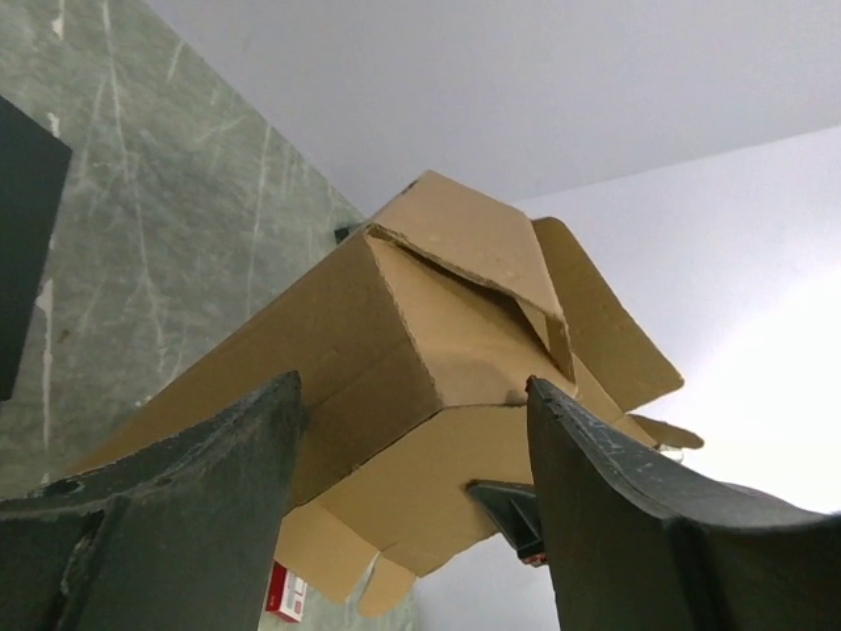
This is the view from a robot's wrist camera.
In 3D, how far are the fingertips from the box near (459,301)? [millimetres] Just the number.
52
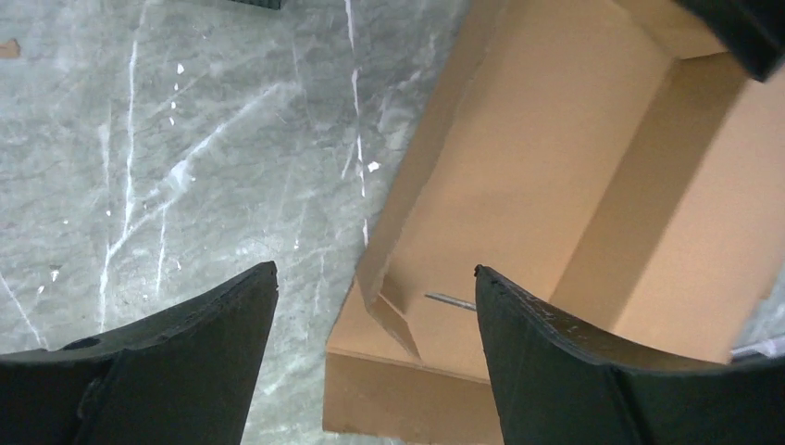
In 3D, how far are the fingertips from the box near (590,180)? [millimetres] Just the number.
255
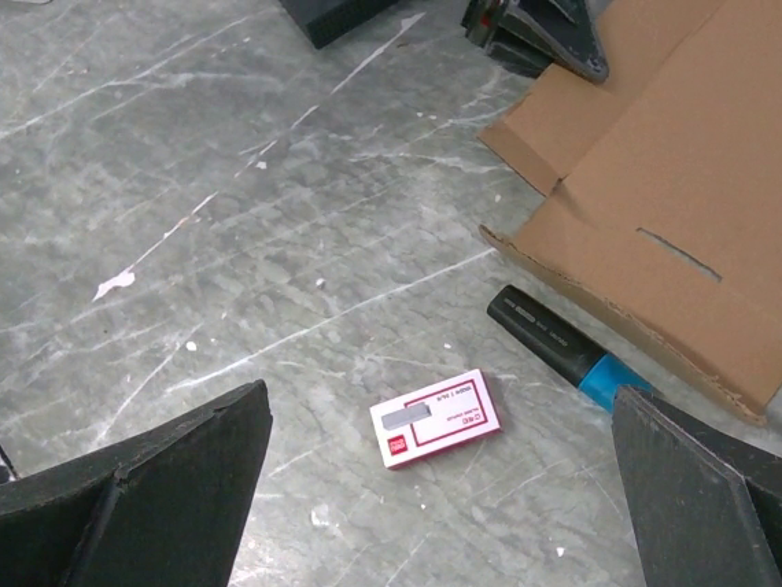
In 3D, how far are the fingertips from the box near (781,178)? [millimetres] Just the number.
329
